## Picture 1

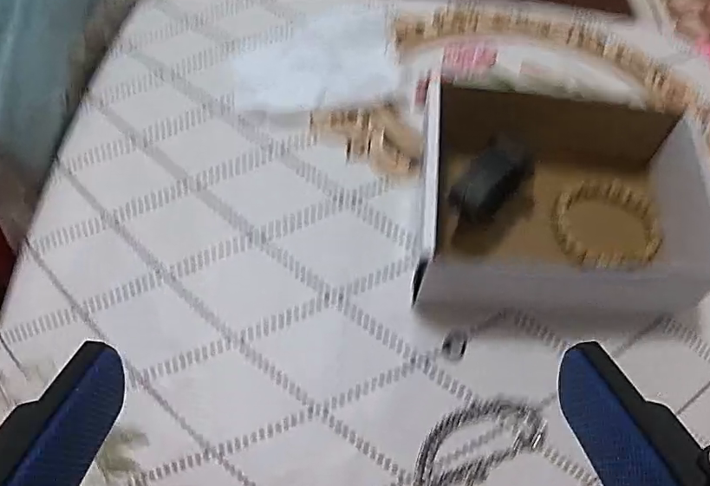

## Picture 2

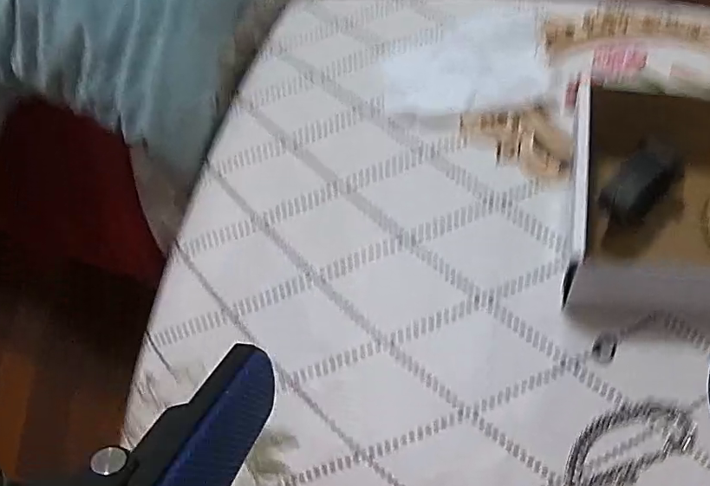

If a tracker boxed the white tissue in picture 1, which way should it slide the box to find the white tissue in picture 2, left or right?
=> right
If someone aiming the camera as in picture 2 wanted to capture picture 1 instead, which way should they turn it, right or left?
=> right
